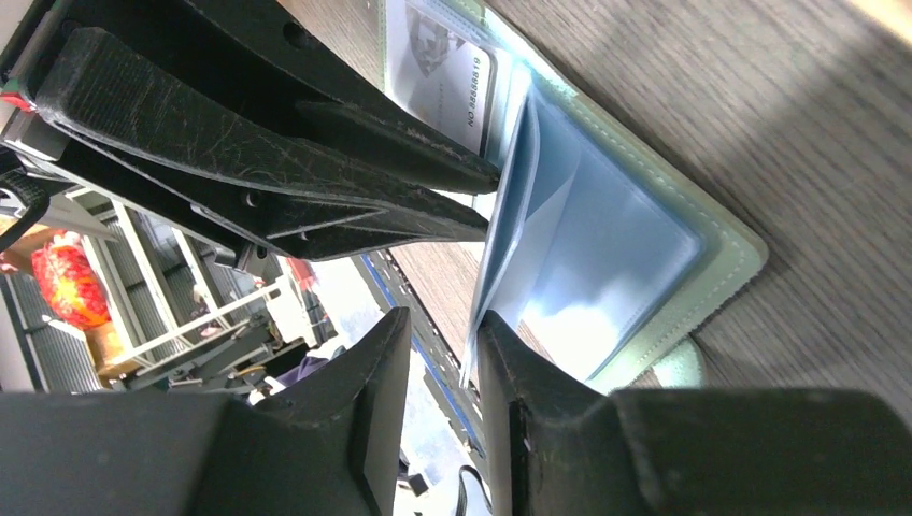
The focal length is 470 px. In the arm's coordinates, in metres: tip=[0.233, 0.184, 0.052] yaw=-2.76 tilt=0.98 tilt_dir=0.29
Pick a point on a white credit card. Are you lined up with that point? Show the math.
White credit card: at (438, 80)
Spot straight below the gripper: (550, 260)
Error right in the image ~ -0.061 m
Error up in the image ~ 0.046 m
Image right, in the arm's axes = (cos(yaw), sin(yaw)) = (cos(-2.76), sin(-2.76)) = (-0.928, -0.372)
Image up, in the arm's axes = (-sin(yaw), cos(yaw)) = (0.372, -0.928)
Move = error right * image right + error up * image up = -0.061 * (-0.928, -0.372) + 0.046 * (0.372, -0.928) = (0.074, -0.020) m
New position = tip + move = (0.233, 0.184) + (0.074, -0.020) = (0.307, 0.164) m
Distance to move = sqrt(0.074**2 + (-0.020)**2) = 0.077 m
Lined up (within 0.02 m)? 0.077 >= 0.02, so no
